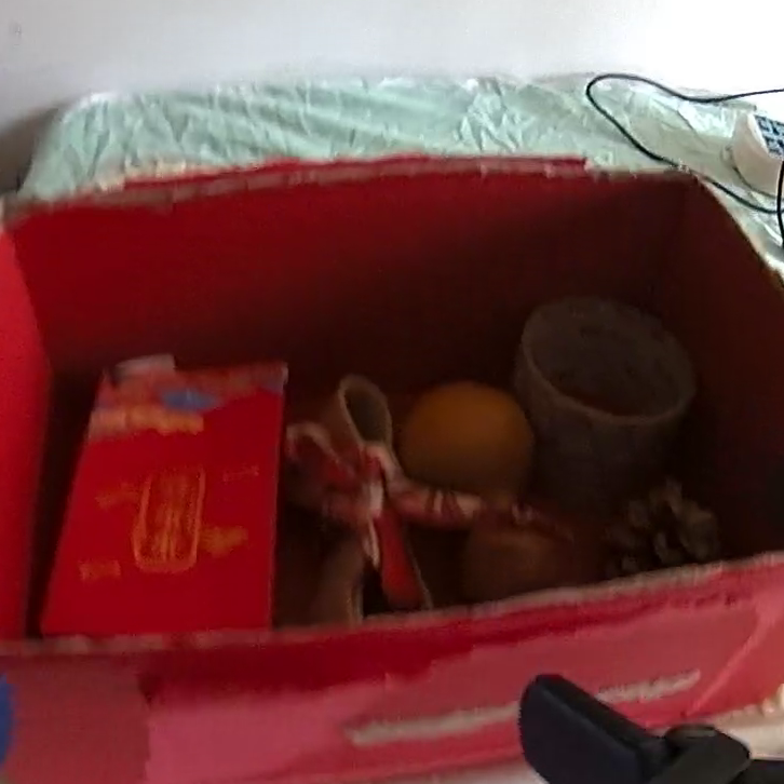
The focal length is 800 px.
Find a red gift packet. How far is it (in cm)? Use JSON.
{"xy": [173, 501], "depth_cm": 30.3}
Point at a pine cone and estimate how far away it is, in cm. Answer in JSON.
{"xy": [665, 530], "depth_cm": 29.7}
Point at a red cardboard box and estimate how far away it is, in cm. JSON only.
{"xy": [407, 272], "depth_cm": 33.5}
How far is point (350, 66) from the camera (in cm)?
61.9
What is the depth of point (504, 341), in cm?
37.1
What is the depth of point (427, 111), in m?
0.587
